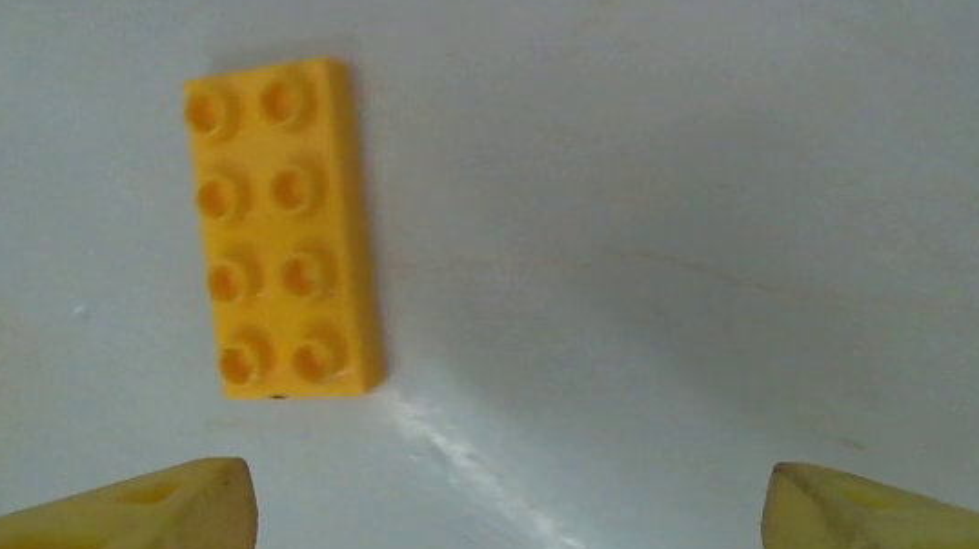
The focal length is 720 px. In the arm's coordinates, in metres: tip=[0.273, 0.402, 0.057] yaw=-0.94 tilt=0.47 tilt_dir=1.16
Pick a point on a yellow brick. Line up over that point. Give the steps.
Yellow brick: pixel (272, 129)
Spot straight below the gripper: (564, 407)
Offset right in the image: about -0.053 m
Offset up in the image: about 0.051 m
Image right, in the arm's axes = (cos(yaw), sin(yaw)) = (cos(-0.94), sin(-0.94)) = (0.590, -0.808)
Image up, in the arm's axes = (-sin(yaw), cos(yaw)) = (0.808, 0.590)
Move = offset right * image right + offset up * image up = -0.053 * (0.590, -0.808) + 0.051 * (0.808, 0.590) = (0.010, 0.073) m
New position = tip + move = (0.273, 0.402) + (0.010, 0.073) = (0.283, 0.475) m
Length of the move = sqrt(0.010^2 + 0.073^2) = 0.074 m
Lined up to begin with (within 0.02 m)? 0.074 >= 0.02, so no
